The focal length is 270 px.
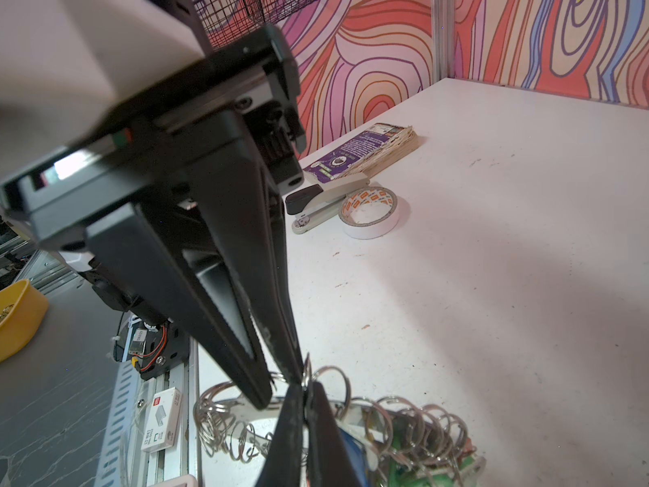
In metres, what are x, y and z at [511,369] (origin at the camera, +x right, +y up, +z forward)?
(0.162, -0.103, 0.256)

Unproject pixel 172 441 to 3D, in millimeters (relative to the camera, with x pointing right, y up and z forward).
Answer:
(-168, -205, 288)

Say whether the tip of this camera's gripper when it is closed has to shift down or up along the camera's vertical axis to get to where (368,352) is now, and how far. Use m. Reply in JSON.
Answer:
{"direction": "down", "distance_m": 0.060}

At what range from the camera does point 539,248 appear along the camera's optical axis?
1.071ft

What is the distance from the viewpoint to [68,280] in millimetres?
606

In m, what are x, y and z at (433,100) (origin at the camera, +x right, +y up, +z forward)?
(0.246, 0.307, 0.649)

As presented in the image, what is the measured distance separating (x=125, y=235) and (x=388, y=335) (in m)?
0.281

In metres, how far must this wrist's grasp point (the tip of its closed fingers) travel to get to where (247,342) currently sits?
0.028

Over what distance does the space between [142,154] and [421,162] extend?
0.494 metres

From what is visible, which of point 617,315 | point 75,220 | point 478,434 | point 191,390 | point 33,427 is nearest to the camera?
point 75,220

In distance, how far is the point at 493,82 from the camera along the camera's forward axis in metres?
0.648

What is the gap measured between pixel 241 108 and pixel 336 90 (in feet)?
2.135

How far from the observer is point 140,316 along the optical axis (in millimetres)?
377

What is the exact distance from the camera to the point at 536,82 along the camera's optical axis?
56.9 centimetres

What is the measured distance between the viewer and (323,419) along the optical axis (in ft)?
0.243

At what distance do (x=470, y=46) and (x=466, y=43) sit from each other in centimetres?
1.5

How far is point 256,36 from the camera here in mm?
78

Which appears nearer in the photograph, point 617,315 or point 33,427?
point 617,315

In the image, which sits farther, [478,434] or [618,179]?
[618,179]

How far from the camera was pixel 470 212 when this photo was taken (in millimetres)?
391

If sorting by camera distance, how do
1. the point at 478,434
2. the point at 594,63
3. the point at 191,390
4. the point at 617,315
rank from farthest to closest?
the point at 594,63
the point at 191,390
the point at 617,315
the point at 478,434

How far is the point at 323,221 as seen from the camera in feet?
1.531

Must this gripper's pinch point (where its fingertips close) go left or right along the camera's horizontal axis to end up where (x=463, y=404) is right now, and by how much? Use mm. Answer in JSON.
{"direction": "right", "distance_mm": 128}

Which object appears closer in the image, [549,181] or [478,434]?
[478,434]

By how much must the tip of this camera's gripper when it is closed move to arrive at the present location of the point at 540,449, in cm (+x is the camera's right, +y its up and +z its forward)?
(16.8, -9.2, 12.3)

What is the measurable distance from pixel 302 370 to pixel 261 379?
0.64 inches
